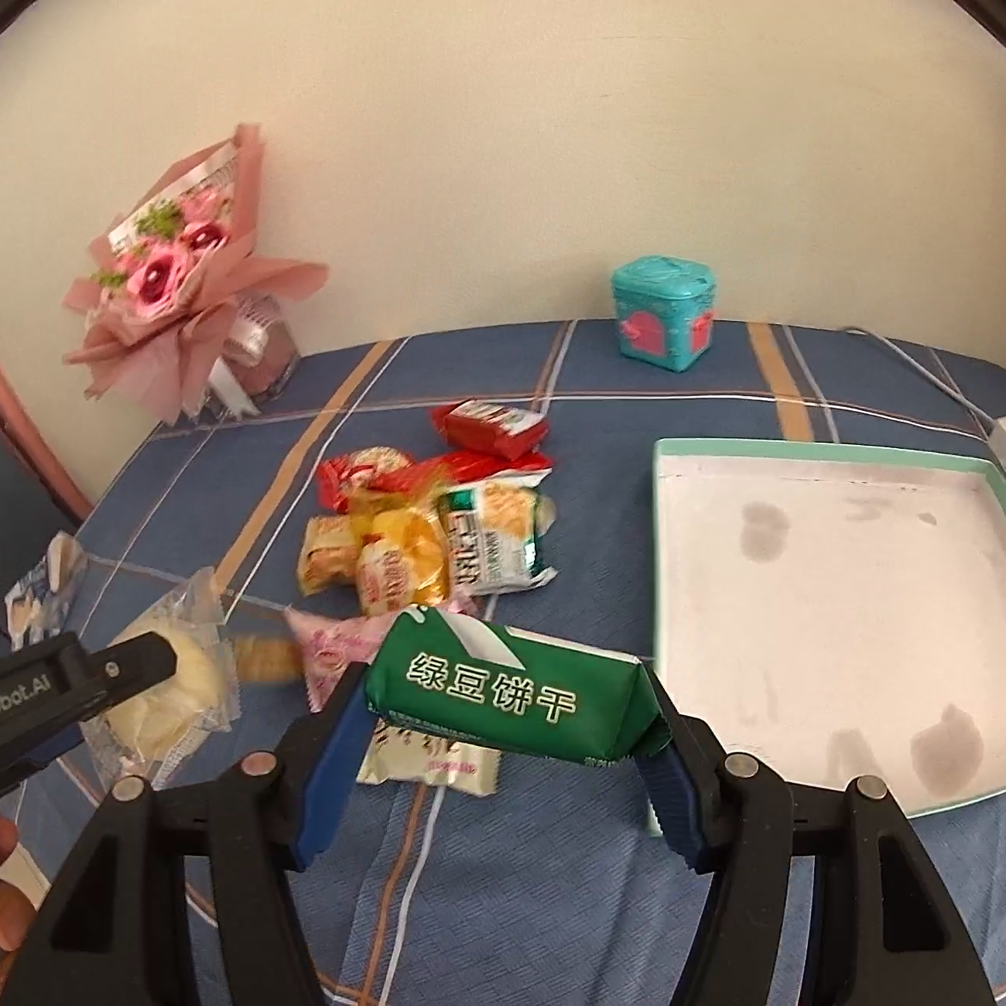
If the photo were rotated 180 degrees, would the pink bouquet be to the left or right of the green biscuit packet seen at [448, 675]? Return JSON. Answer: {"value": "right"}
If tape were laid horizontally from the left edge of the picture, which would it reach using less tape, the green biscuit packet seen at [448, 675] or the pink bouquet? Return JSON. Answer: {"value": "the pink bouquet"}
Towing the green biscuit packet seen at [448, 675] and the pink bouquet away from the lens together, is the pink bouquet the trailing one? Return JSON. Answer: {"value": "no"}
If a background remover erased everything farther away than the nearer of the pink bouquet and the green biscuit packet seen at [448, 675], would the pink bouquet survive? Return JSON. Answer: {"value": "no"}
